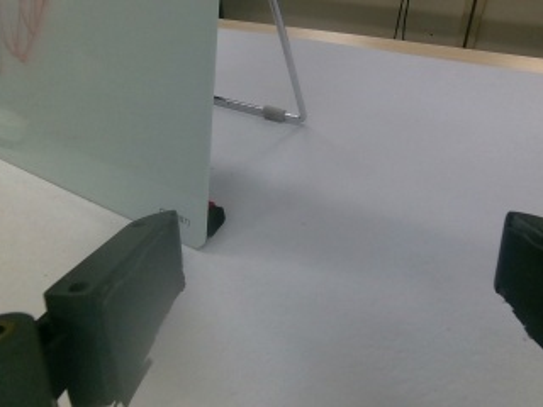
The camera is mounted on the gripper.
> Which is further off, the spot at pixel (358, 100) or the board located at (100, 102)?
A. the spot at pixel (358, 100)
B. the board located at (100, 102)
A
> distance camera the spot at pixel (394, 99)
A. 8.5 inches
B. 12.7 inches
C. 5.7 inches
B
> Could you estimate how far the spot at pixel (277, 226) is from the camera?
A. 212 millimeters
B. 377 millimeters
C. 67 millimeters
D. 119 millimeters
A
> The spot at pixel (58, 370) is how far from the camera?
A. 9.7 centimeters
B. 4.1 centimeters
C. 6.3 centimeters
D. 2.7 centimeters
C
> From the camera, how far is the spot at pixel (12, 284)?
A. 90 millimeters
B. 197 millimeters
B
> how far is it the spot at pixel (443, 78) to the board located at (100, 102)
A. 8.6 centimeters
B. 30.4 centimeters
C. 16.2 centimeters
B
